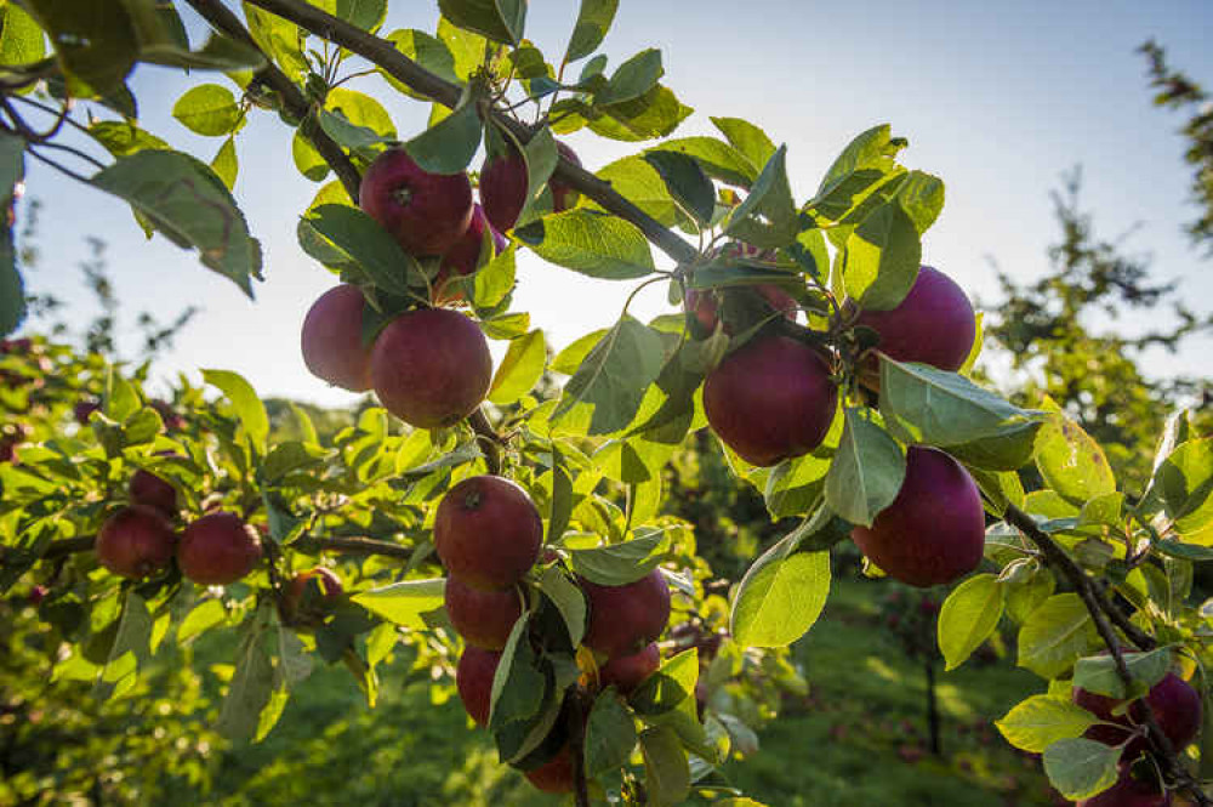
Looking at this photo, what's the depth of the apple at (x=928, y=523)?

About 415 mm

Does a 30 mm opening suffice to grasp the apple at (x=928, y=523) across its width?

No

Planning a pinch grasp: is the cluster of apples at (x=806, y=405) narrower than the 70 mm finger gap?

No

Give an estimate of the overall length of the cluster of apples at (x=806, y=405).

About 206 mm

Report the point-to-point distance between the cluster of apples at (x=806, y=405) and the green leaf at (x=187, y=209).

About 294 mm

